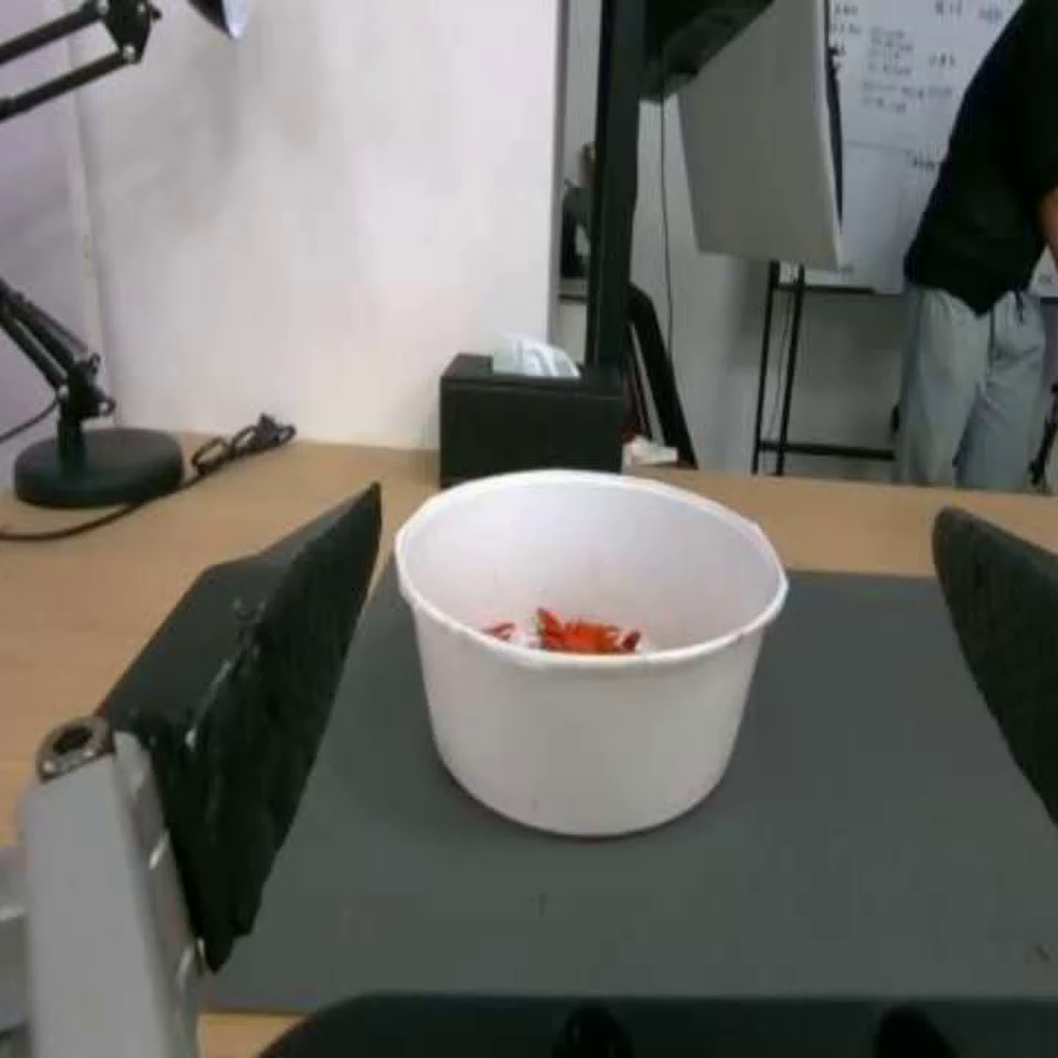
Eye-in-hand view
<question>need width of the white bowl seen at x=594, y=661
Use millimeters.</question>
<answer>~182mm</answer>
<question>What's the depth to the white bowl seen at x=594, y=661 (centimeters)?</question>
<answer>~32.6cm</answer>
